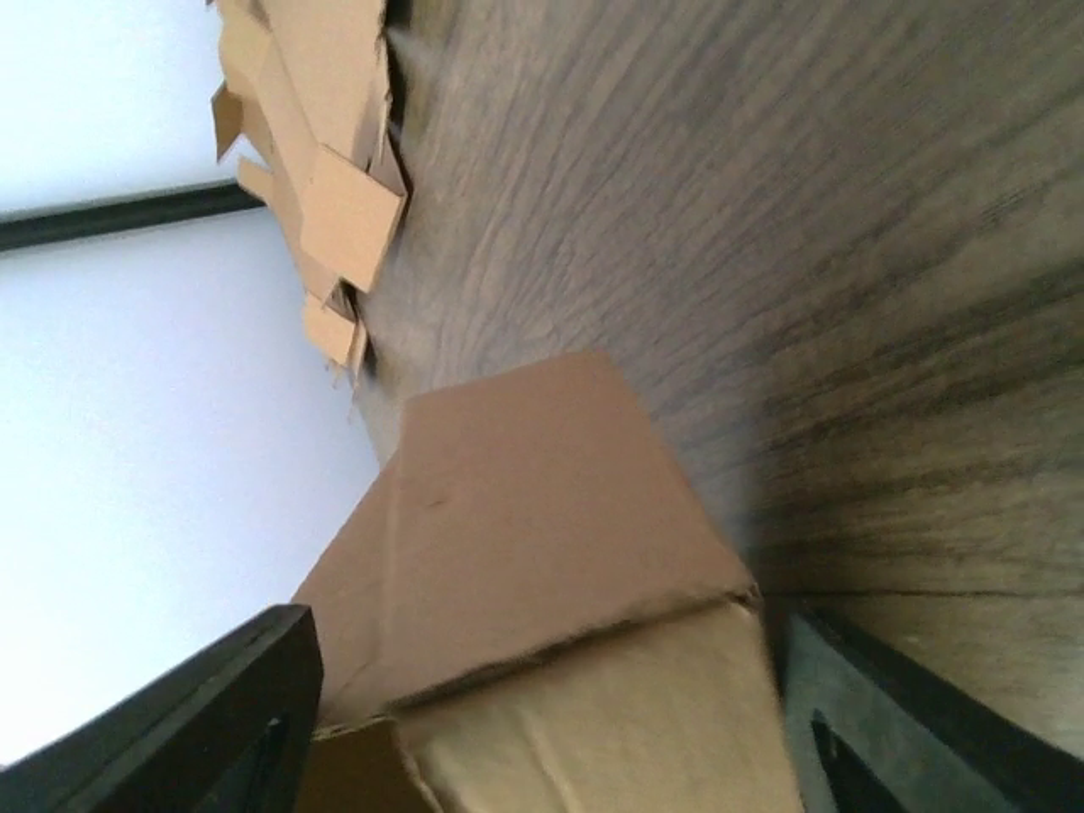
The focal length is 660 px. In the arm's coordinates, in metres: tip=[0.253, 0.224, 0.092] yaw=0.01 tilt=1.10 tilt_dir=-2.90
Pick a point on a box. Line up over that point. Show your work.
Box: at (536, 608)
Where the gripper would land: (549, 645)
Offset right in the image: about -0.006 m
Offset up in the image: about 0.001 m
Image right, in the arm's axes = (cos(yaw), sin(yaw)) = (cos(0.01), sin(0.01)) = (1.000, 0.010)
Image up, in the arm's axes = (-sin(yaw), cos(yaw)) = (-0.010, 1.000)
Move = offset right * image right + offset up * image up = -0.006 * (1.000, 0.010) + 0.001 * (-0.010, 1.000) = (-0.006, 0.001) m
Target = tip + move = (0.253, 0.224) + (-0.006, 0.001) = (0.247, 0.225) m
Distance to move = sqrt((-0.006)^2 + 0.001^2) = 0.006 m
Lined up before the move (within 0.02 m)? 0.006 < 0.02, so yes
